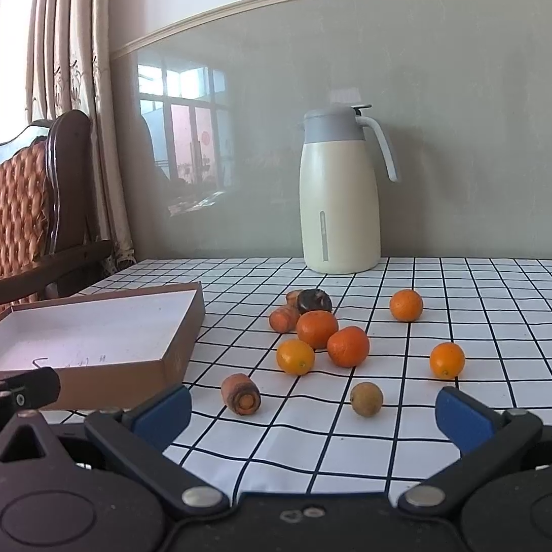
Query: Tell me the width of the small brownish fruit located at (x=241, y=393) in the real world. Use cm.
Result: about 2.9 cm
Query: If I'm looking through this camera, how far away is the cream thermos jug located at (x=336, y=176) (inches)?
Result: about 22.0 in
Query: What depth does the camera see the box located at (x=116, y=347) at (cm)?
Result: about 40.5 cm
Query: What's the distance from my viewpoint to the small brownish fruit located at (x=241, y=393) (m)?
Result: about 0.279 m
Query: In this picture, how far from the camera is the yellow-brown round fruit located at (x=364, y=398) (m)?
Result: about 0.268 m
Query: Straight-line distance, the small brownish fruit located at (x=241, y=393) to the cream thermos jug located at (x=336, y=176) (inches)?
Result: about 15.5 in
